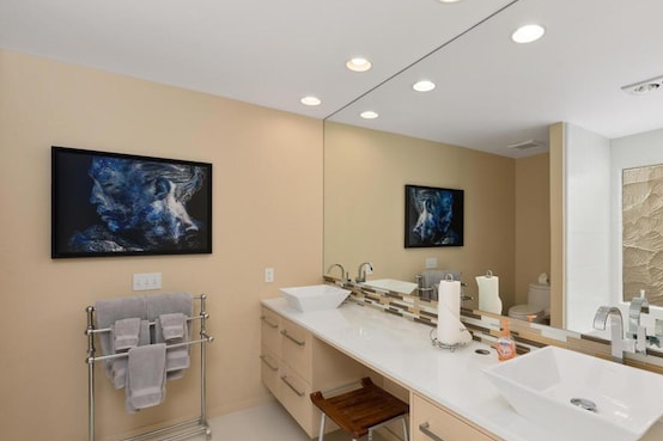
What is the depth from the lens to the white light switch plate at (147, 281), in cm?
236.5
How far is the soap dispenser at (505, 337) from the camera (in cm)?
151.5
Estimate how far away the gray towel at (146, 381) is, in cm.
206.1
